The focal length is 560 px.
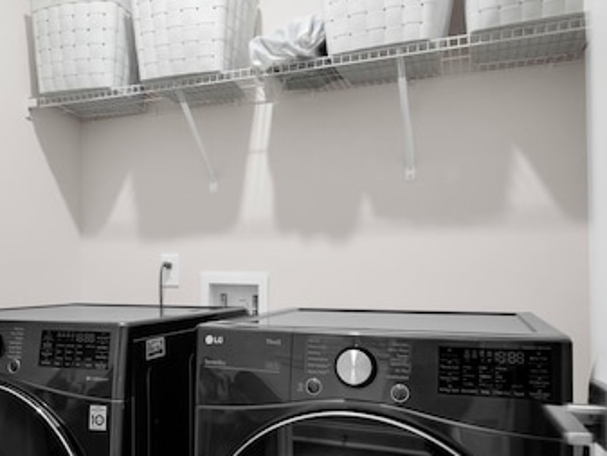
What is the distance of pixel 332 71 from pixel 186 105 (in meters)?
0.49

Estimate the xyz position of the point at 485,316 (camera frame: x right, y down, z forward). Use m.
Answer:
(0.46, 0.23, 1.49)

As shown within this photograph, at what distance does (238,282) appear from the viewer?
6.36 ft

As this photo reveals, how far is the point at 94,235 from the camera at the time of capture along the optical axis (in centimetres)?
214

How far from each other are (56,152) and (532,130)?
5.28 ft

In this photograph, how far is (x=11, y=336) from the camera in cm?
121

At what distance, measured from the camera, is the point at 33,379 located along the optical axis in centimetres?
116

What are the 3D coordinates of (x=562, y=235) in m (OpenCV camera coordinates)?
(0.72, 0.03, 1.69)

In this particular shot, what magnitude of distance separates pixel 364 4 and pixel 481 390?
3.41 feet

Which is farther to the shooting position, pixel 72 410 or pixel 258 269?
pixel 258 269

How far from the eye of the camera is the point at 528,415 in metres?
0.95

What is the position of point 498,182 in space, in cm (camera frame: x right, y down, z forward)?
(56, -12, 176)

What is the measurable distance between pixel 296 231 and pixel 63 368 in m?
0.96

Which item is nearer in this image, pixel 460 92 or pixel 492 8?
pixel 492 8

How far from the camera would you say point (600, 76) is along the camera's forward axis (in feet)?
2.35

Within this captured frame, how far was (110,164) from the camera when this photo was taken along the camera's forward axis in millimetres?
2146

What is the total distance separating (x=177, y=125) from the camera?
6.82 feet

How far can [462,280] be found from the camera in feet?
5.78

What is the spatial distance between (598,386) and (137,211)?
1.73m

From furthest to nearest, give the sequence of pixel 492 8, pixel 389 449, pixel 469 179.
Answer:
1. pixel 469 179
2. pixel 492 8
3. pixel 389 449

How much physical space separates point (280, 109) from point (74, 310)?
96 cm

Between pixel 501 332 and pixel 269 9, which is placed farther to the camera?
pixel 269 9

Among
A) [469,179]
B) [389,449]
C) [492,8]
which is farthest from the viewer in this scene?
[469,179]
